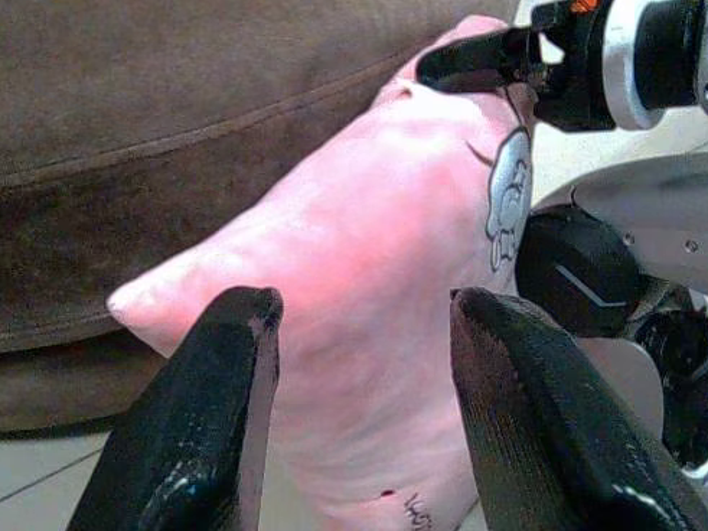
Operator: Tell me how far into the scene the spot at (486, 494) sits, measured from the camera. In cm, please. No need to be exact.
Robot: 9 centimetres
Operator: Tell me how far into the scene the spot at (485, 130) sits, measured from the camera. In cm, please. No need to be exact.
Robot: 30 centimetres
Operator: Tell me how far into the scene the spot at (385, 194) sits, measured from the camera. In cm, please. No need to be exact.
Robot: 27 centimetres
